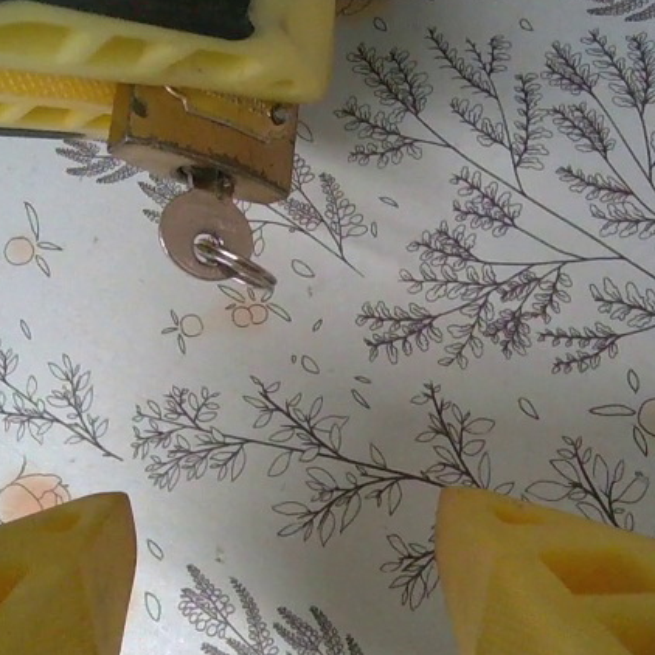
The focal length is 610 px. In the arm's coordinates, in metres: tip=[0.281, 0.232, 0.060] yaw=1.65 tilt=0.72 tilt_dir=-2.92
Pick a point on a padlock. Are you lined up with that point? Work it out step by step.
Padlock: at (207, 146)
Where the gripper would land if lowered vertically: (309, 500)
Gap right in the picture ~ -0.009 m
Gap up in the picture ~ 0.055 m
Picture right, in the arm's axes = (cos(yaw), sin(yaw)) = (cos(1.65), sin(1.65)) = (-0.079, 0.997)
Picture up, in the arm's axes = (-sin(yaw), cos(yaw)) = (-0.997, -0.079)
Move = gap right * picture right + gap up * picture up = -0.009 * (-0.079, 0.997) + 0.055 * (-0.997, -0.079) = (-0.054, -0.013) m
New position = tip + move = (0.281, 0.232) + (-0.054, -0.013) = (0.227, 0.219) m
Distance to move = sqrt((-0.054)**2 + (-0.013)**2) = 0.056 m
Lined up (within 0.02 m)? 0.056 >= 0.02, so no
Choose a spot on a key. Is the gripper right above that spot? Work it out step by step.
Key: at (197, 225)
Where the gripper would land if lowered vertically: (309, 500)
Gap right in the picture ~ -0.014 m
Gap up in the picture ~ 0.048 m
Picture right, in the arm's axes = (cos(yaw), sin(yaw)) = (cos(1.65), sin(1.65)) = (-0.079, 0.997)
Picture up, in the arm's axes = (-sin(yaw), cos(yaw)) = (-0.997, -0.079)
Move = gap right * picture right + gap up * picture up = -0.014 * (-0.079, 0.997) + 0.048 * (-0.997, -0.079) = (-0.047, -0.018) m
New position = tip + move = (0.281, 0.232) + (-0.047, -0.018) = (0.234, 0.214) m
Distance to move = sqrt((-0.047)**2 + (-0.018)**2) = 0.050 m
Lined up (within 0.02 m)? 0.050 >= 0.02, so no
